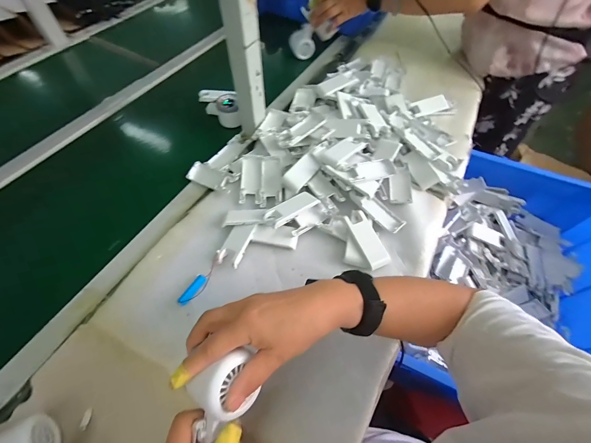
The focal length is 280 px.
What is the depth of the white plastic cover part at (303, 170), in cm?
53.1
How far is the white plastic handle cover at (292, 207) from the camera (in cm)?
49.8
